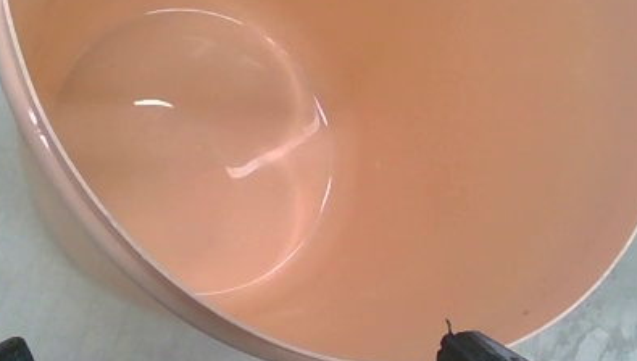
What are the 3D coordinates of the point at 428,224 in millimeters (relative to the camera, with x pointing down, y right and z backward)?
(23, 54, -352)

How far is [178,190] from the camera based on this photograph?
426mm

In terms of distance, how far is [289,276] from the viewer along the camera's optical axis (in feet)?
1.452

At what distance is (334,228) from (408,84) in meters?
0.112

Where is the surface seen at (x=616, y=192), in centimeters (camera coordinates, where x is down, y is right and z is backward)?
(0.5, 10.8, -25.7)

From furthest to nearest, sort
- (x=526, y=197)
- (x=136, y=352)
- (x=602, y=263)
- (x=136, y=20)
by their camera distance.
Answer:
1. (x=136, y=20)
2. (x=136, y=352)
3. (x=526, y=197)
4. (x=602, y=263)

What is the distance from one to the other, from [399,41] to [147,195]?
0.568 feet

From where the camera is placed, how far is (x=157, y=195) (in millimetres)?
420

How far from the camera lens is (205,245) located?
1.402ft

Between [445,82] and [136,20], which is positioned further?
[136,20]

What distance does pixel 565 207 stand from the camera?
10.80 inches

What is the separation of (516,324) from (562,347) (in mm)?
335

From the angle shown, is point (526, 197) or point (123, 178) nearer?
point (526, 197)

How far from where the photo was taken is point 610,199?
25.8 centimetres

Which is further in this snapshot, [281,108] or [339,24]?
[281,108]

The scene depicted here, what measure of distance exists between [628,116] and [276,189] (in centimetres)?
23.6

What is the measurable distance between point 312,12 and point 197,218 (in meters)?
0.146

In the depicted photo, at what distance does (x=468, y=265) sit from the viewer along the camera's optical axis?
0.298m

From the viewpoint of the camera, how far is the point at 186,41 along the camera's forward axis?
0.445 m

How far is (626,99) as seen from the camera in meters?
0.270

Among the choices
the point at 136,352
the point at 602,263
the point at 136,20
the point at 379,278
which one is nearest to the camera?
the point at 602,263

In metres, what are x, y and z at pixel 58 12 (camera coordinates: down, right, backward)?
(-0.090, -0.139, -0.369)
